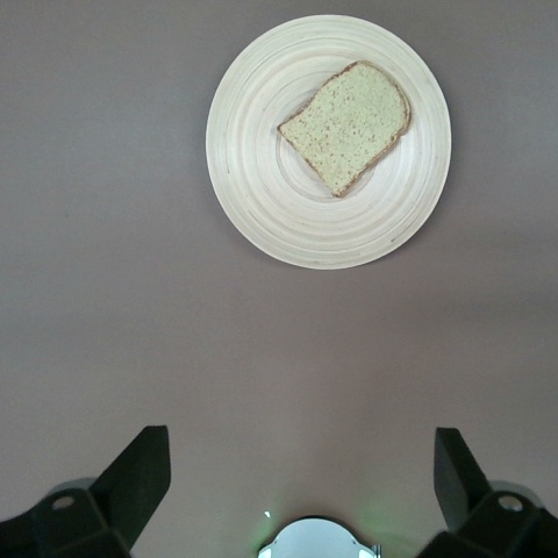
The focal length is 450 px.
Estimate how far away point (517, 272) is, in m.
0.612
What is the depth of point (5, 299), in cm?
66.0
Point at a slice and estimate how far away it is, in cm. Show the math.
Location: (353, 121)
Edge pixels: (308, 163), (393, 82)
Size in the image = √((393 - 308)² + (163 - 82)²) = 117 px
True size ≈ 13.9 cm
Depth = focal length × true size / size in the image = 450 × 13.9 / 117 = 53.5 cm
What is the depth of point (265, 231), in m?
0.595
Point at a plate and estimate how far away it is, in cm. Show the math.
Location: (273, 198)
Edge pixels: (206, 142), (450, 142)
Size in the image = 450 - 206 = 244 px
True size ≈ 30.3 cm
Depth = focal length × true size / size in the image = 450 × 30.3 / 244 = 55.9 cm
